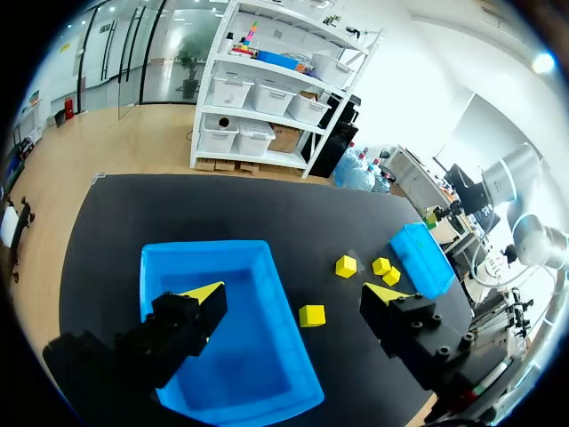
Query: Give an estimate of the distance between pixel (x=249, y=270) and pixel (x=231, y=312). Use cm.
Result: 7.4
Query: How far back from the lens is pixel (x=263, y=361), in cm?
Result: 19.7
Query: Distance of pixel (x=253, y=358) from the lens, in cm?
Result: 19.6
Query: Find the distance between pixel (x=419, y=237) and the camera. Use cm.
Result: 53.9
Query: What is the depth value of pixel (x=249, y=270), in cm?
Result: 28.2
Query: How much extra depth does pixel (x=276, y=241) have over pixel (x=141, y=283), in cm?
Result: 20.4
